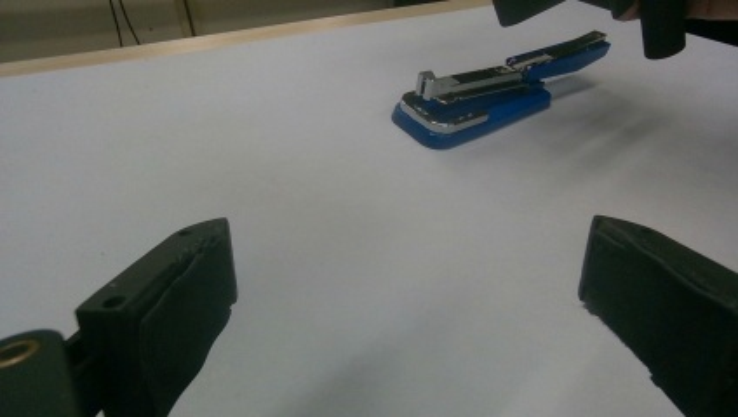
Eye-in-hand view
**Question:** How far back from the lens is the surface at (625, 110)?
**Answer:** roughly 31.9 centimetres

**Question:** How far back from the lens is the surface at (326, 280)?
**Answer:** roughly 17.6 centimetres

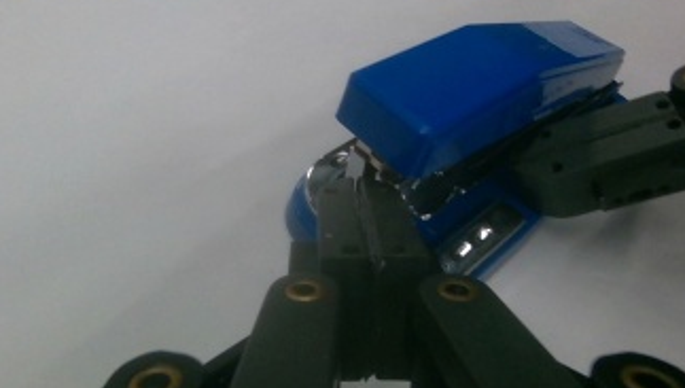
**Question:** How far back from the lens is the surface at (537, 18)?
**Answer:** roughly 22.8 centimetres

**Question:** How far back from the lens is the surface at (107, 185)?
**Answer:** roughly 14.4 centimetres

